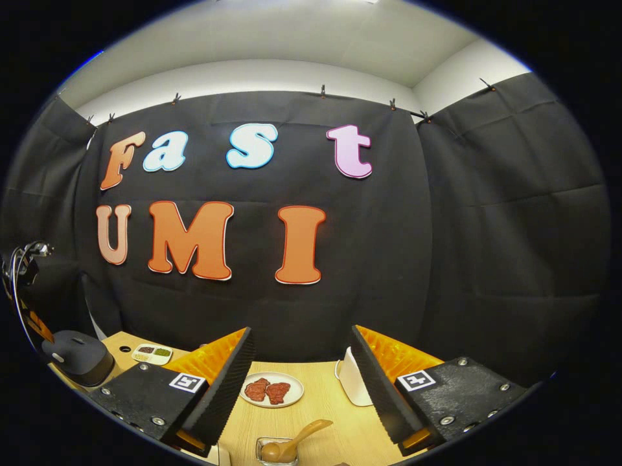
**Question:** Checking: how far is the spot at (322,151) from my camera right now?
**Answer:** Approx. 83.9 centimeters.

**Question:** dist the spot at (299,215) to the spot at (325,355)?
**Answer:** Approx. 67.0 centimeters.

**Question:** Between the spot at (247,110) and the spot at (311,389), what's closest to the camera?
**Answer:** The spot at (311,389).

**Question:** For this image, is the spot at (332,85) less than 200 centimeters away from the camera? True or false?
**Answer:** True.

